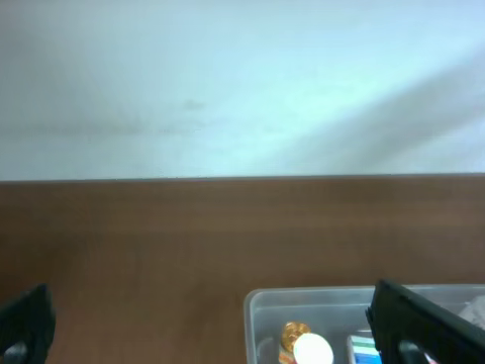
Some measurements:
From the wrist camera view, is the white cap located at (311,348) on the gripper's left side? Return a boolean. false
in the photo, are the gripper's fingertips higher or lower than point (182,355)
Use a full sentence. The gripper's fingertips are higher in the photo.
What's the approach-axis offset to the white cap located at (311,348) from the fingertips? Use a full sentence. The remaining forward travel before the fingers are even with the white cap located at (311,348) is 13.2 cm.
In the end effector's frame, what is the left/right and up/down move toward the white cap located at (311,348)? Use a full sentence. The in-plane displacement from the gripper axis to the white cap located at (311,348) amounts to 8.9 cm to the right and 19.6 cm down.
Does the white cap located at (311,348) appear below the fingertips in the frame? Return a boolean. True.
